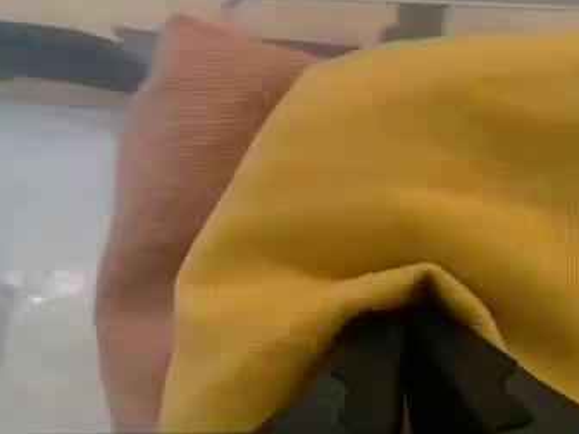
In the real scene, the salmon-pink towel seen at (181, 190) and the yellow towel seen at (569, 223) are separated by nine centimetres, point to point.
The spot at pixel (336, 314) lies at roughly nine centimetres from the camera.
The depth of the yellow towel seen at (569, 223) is twelve centimetres.
